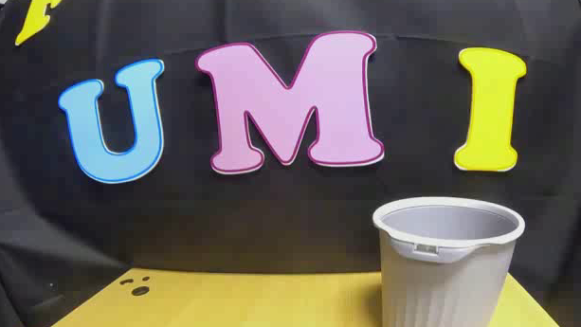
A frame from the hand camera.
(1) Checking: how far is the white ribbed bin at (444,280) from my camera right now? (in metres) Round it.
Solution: 0.31
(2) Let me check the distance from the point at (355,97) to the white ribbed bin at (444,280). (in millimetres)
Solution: 445
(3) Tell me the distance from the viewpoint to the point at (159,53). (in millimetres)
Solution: 637
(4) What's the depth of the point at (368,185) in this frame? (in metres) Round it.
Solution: 0.66
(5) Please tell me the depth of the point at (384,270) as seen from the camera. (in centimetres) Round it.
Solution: 40
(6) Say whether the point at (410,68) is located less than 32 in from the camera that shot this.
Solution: Yes
